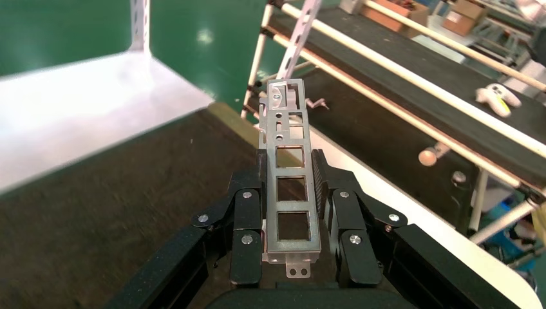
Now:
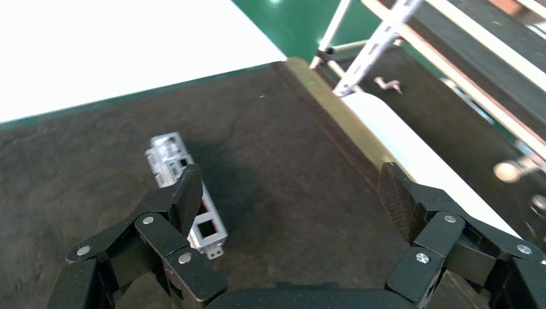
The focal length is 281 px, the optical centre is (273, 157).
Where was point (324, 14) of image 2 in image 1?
[251, 49]
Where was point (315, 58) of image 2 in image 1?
[247, 92]
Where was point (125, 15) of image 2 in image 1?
[55, 89]
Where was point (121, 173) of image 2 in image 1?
[75, 230]
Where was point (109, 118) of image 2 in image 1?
[56, 186]
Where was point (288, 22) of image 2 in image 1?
[218, 62]
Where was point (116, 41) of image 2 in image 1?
[50, 114]
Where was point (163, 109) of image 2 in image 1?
[104, 169]
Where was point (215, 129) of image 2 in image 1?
[154, 176]
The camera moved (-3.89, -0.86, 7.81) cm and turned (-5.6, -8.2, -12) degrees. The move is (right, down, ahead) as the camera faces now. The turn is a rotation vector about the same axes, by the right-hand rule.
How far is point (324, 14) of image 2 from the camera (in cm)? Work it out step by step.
Same point in image 1: (251, 49)
Lens distortion: small
With the camera's turn undone = (251, 49) rotated by (5.6, 8.2, 12) degrees = (318, 18)
Disparity in x = 318 − 324 = -6 px, too small to triangulate
Depth by eye ≈ 204.7 cm
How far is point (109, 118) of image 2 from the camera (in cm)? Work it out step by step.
Same point in image 1: (56, 186)
Lens distortion: small
With the camera's turn undone = (56, 186) rotated by (5.6, 8.2, 12) degrees = (115, 120)
Disparity in x = 115 − 109 = 6 px, too small to triangulate
Depth by eye ≈ 30.1 cm
